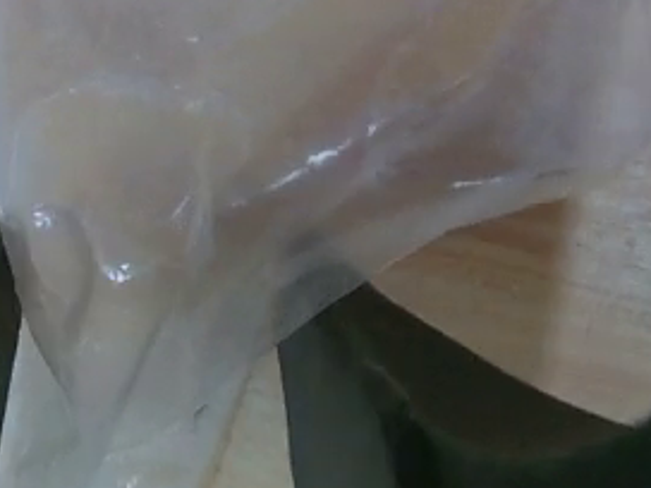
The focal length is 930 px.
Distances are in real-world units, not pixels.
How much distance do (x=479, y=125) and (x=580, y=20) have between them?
21 millimetres

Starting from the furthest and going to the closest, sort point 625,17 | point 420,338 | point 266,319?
1. point 266,319
2. point 625,17
3. point 420,338

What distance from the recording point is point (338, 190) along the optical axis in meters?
0.155

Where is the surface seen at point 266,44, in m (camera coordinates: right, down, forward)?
(-0.010, -0.033, 0.151)

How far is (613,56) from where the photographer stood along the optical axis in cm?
14.3

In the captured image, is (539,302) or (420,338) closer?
(420,338)

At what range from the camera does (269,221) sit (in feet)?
0.522

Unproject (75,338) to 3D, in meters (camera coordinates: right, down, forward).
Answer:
(-0.046, 0.017, 0.169)

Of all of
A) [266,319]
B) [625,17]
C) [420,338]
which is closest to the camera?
[420,338]

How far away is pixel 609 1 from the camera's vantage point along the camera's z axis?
0.141m

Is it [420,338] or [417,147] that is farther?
[417,147]

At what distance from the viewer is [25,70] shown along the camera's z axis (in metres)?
0.161

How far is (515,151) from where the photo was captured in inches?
5.83

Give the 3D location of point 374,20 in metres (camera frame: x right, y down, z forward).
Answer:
(0.008, -0.035, 0.147)

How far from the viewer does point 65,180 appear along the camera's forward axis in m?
0.165

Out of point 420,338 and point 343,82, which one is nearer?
point 420,338

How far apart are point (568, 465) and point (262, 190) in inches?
4.54

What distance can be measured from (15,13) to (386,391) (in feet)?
0.363

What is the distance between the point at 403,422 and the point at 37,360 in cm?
11.5

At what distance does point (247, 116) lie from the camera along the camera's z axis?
15.5 centimetres

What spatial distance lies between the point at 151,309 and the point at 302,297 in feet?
0.183

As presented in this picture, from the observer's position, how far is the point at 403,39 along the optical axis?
147 millimetres

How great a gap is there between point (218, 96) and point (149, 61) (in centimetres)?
1.4
